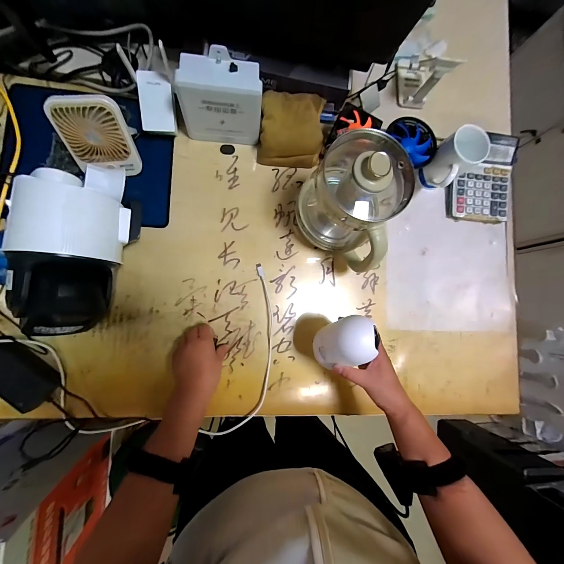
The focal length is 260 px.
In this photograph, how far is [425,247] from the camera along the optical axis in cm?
55.9

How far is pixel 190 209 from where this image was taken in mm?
500

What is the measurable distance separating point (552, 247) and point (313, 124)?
4.139 feet

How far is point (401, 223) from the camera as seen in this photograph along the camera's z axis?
0.556 metres

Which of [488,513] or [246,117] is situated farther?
[246,117]

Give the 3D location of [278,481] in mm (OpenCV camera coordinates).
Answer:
(-4, 271, 356)

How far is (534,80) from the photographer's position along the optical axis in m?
1.188

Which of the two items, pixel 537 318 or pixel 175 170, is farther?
pixel 537 318

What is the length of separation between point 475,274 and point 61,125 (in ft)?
2.638

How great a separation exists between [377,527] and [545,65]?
1815 mm

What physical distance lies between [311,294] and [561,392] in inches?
49.34

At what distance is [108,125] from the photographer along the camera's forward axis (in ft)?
1.327

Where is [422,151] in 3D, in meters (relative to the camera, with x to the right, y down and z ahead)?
(0.276, -0.257, 0.512)

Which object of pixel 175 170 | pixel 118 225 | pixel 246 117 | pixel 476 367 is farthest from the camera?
pixel 476 367

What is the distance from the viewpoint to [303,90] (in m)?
0.492

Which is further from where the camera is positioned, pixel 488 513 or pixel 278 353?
pixel 278 353

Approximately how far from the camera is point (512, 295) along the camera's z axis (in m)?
0.570

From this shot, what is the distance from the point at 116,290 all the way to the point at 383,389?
469 millimetres

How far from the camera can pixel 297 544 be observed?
238 mm

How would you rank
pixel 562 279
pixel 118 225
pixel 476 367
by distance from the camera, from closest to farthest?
pixel 118 225 < pixel 476 367 < pixel 562 279

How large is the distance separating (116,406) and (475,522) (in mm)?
530

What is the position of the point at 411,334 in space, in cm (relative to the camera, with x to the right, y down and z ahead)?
(26.8, 10.8, 54.0)

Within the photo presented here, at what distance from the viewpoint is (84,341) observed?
1.481 ft
